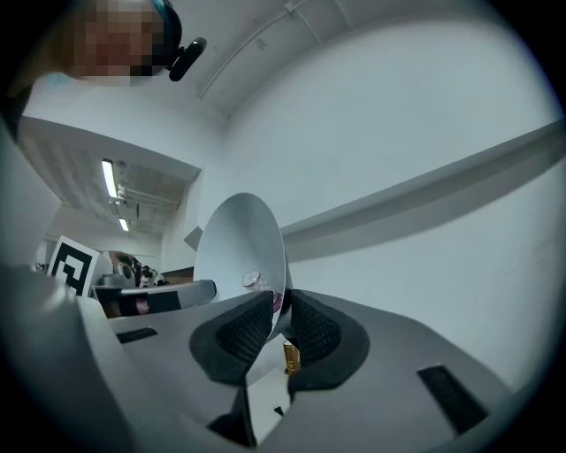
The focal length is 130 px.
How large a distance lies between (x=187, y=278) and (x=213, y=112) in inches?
95.00

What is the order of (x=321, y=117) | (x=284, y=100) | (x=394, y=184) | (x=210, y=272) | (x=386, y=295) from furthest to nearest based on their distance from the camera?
1. (x=284, y=100)
2. (x=321, y=117)
3. (x=386, y=295)
4. (x=394, y=184)
5. (x=210, y=272)

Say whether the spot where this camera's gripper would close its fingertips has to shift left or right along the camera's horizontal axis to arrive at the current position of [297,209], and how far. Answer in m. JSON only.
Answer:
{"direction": "right", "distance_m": 0.069}

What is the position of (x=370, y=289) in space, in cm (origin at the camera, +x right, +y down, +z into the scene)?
(35.5, 25.8, 44.8)

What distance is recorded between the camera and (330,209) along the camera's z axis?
45.4 cm

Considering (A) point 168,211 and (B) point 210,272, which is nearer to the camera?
(B) point 210,272

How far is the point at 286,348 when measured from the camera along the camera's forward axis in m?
0.447

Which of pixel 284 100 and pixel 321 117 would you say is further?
pixel 284 100

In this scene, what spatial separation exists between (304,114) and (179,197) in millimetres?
3184

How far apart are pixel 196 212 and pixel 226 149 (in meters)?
0.721

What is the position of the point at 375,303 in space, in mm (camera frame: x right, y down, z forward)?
(371, 314, 425)

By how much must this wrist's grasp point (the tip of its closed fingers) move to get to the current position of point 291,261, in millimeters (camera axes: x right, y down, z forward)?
(56, 142, 599)

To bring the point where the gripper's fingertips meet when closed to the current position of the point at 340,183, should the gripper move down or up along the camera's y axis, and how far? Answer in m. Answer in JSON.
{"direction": "up", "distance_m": 0.201}

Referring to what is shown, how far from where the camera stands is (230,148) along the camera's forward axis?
1093 millimetres

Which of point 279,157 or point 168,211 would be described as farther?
point 168,211

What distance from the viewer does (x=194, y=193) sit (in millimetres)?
958

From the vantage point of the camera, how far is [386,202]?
463 millimetres

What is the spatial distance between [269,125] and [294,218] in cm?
70.4

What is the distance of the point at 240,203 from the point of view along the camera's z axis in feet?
0.483

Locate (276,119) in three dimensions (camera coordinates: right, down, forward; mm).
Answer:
(-39, -693, 745)

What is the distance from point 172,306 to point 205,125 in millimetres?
1656

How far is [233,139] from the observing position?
3.622 feet

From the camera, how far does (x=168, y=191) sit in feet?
8.344

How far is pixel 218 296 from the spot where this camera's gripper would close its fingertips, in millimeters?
95

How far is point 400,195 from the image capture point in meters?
0.424

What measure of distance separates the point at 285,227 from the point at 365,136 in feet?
1.613

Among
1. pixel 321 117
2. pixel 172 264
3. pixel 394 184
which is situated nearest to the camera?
pixel 394 184
